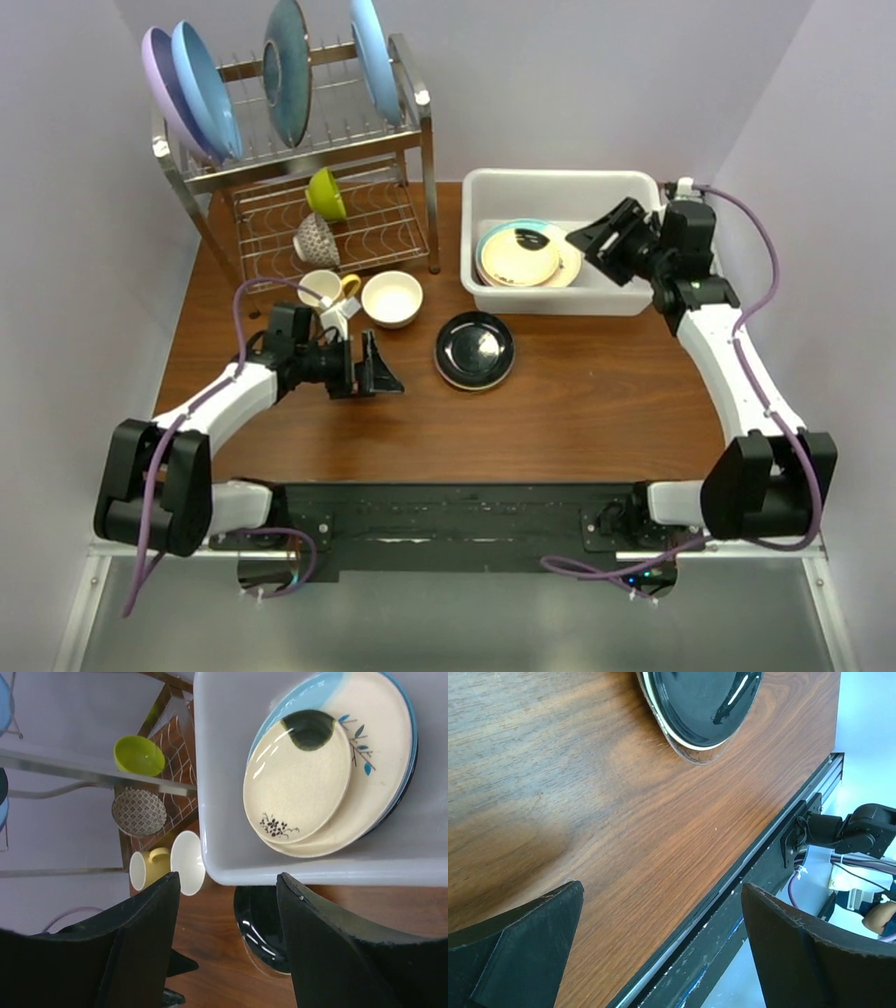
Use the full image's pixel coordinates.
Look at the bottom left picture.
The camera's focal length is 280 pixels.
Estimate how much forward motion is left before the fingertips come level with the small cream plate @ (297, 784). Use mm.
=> 177 mm
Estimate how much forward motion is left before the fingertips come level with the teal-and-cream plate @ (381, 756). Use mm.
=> 144 mm
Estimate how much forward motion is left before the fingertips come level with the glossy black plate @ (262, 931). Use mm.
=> 85 mm
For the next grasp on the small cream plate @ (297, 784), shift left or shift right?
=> Right
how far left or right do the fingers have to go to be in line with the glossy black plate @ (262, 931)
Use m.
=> Right by 0.052 m
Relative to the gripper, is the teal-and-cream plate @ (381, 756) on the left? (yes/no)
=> No
